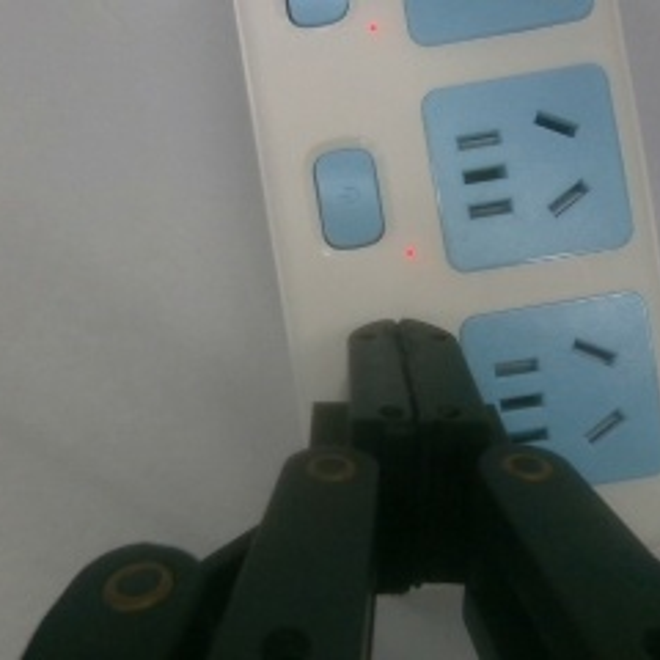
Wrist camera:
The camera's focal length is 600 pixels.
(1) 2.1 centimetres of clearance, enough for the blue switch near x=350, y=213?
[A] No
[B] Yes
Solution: [B]
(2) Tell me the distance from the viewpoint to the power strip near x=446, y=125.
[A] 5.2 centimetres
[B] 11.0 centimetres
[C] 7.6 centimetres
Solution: [B]
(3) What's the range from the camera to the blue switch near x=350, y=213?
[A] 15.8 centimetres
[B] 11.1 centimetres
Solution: [B]
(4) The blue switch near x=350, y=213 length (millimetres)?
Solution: 18 millimetres
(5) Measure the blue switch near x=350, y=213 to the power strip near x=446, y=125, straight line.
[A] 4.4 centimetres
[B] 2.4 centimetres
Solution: [B]
